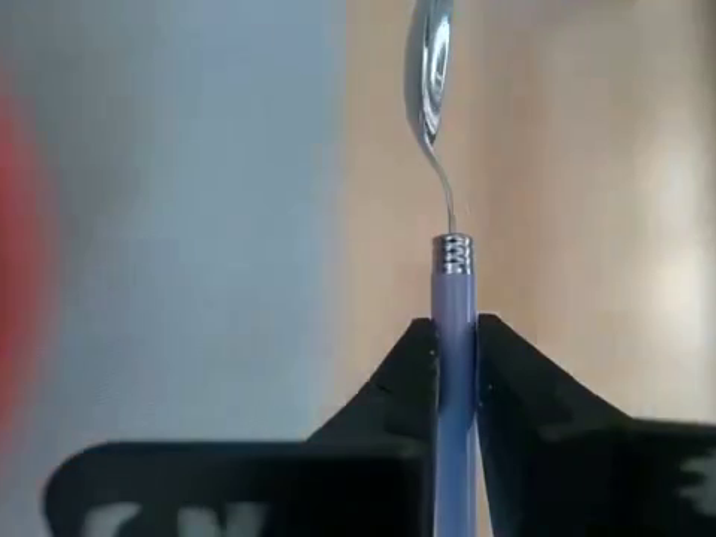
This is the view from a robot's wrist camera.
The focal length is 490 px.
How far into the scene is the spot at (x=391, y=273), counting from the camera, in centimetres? Looks like 22.1 centimetres.
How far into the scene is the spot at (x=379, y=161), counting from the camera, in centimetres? Looks like 22.3 centimetres.
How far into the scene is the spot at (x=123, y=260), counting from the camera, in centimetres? Looks like 17.0 centimetres.
